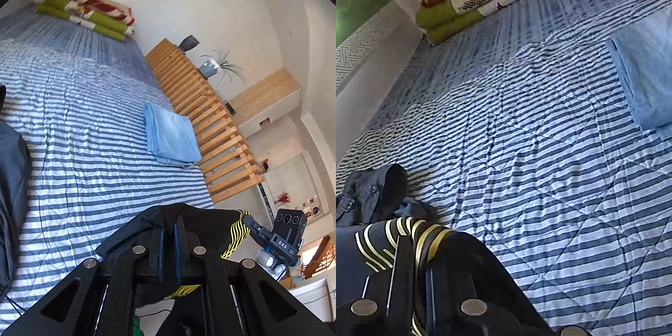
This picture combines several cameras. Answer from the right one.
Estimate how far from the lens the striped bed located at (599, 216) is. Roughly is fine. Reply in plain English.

Looking through the camera, the striped bed located at (599, 216) is about 0.40 m away.

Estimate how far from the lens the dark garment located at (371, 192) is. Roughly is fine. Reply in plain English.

Looking through the camera, the dark garment located at (371, 192) is about 0.67 m away.

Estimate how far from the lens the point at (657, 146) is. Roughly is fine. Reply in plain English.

Looking through the camera, the point at (657, 146) is about 0.42 m away.

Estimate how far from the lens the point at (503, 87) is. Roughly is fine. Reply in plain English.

Looking through the camera, the point at (503, 87) is about 0.78 m away.

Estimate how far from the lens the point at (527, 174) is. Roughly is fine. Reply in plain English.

Looking through the camera, the point at (527, 174) is about 0.53 m away.

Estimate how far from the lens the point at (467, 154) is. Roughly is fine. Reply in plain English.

Looking through the camera, the point at (467, 154) is about 0.68 m away.

